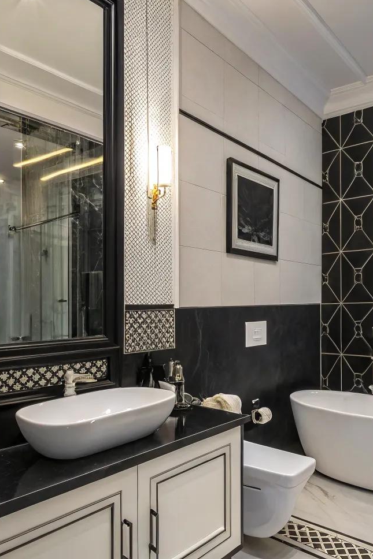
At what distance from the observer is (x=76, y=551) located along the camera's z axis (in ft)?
4.01

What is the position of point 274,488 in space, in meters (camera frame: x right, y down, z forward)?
(0.40, 0.96, 2.06)

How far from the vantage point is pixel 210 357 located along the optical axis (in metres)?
2.52

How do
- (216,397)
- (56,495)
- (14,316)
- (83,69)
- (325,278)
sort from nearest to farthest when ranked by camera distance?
1. (56,495)
2. (14,316)
3. (83,69)
4. (216,397)
5. (325,278)

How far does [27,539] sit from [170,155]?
1.66 meters

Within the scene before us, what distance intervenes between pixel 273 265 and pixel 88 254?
164cm

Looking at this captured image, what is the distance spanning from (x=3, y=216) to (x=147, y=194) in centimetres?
75

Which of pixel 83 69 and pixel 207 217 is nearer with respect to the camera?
pixel 83 69

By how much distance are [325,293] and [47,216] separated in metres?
2.69

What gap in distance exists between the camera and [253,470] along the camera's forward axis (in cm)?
210

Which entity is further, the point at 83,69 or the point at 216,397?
the point at 216,397

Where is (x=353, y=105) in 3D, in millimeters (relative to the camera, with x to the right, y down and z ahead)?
(1359, -1421, 3665)

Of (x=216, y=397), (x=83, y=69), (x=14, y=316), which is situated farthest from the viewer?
(x=216, y=397)

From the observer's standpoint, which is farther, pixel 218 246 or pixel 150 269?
pixel 218 246

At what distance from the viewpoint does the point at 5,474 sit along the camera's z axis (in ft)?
4.11

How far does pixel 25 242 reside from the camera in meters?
1.64

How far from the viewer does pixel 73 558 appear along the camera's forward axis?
1212 millimetres

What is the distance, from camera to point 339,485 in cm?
295

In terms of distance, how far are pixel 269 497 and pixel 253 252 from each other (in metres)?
1.43

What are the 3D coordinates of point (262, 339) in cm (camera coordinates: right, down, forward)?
(51, 40, 298)

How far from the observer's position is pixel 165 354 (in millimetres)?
2212

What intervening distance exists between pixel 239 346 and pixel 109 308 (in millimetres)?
1098

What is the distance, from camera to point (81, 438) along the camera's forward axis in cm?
128
